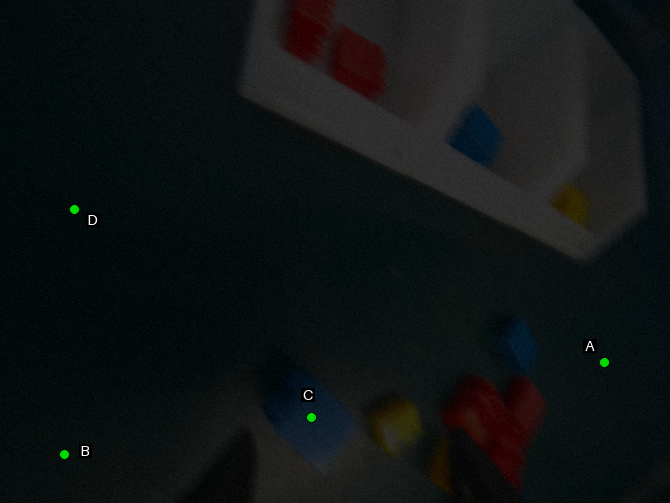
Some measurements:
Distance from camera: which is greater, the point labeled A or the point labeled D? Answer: The point labeled A.
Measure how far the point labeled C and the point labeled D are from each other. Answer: Approx. 15.5 cm.
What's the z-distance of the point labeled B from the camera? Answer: Approx. 13.4 cm.
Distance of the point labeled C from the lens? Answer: Approx. 14.9 cm.
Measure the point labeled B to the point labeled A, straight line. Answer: Approx. 49.9 cm.
